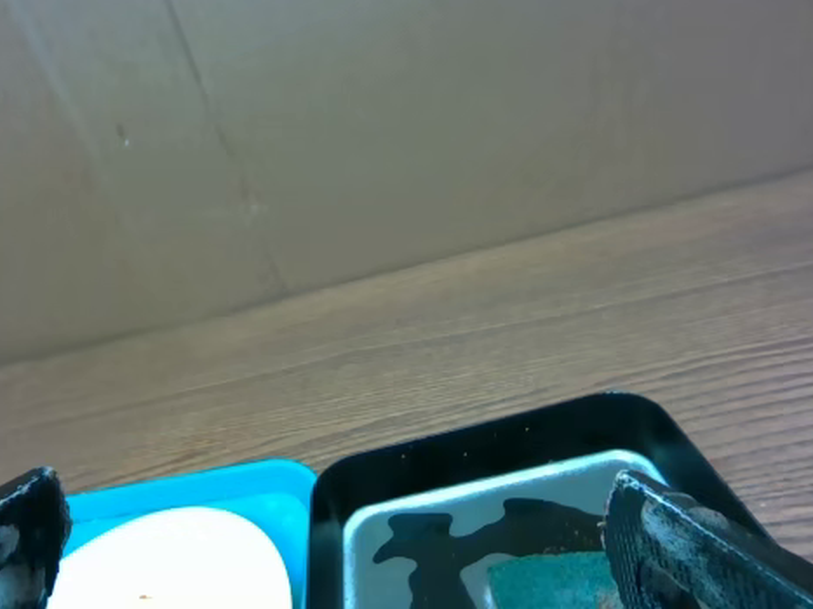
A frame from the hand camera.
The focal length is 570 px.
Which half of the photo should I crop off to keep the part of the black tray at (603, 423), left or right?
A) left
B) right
A) left
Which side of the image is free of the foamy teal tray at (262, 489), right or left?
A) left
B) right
B) right
